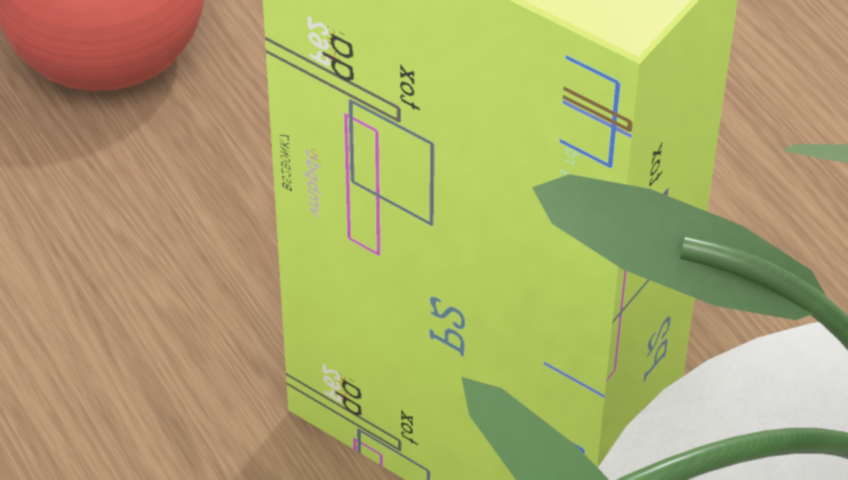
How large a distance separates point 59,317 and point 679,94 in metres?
0.22

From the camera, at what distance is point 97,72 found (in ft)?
2.15

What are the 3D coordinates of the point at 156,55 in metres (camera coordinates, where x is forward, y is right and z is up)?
(0.659, -0.074, 0.051)

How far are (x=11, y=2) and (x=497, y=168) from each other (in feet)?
0.70

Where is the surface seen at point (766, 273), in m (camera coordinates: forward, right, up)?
(0.374, 0.054, -0.005)

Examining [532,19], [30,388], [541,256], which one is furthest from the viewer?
[30,388]

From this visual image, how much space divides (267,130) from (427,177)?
0.18 meters

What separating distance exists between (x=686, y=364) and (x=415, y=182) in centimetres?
13.9

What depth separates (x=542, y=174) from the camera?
0.48 m

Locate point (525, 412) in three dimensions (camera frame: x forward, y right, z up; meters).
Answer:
(0.339, 0.014, -0.025)

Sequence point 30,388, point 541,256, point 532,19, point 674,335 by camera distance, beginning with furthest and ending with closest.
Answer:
1. point 30,388
2. point 674,335
3. point 541,256
4. point 532,19

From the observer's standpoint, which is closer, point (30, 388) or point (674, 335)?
point (674, 335)

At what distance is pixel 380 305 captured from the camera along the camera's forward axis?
21.59 inches

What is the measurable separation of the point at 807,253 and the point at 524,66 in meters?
0.21

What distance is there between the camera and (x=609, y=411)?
1.720ft

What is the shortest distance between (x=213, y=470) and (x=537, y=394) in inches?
4.09

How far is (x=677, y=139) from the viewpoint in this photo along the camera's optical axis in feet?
1.57

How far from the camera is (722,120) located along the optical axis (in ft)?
2.22

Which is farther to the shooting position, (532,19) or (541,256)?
(541,256)

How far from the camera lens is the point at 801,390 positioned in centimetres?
46.2

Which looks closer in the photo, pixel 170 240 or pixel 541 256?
pixel 541 256

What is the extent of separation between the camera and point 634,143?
18.00 inches

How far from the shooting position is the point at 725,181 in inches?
26.04
